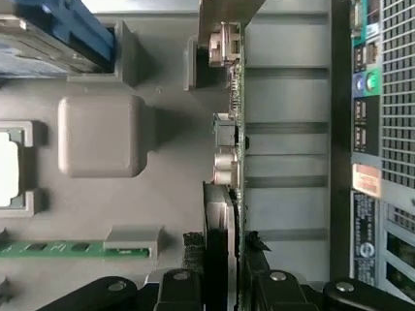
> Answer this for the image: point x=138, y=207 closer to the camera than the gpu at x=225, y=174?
no
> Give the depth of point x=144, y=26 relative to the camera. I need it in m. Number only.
0.264
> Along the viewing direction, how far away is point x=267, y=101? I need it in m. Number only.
0.275
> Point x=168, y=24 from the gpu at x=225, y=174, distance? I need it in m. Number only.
0.156
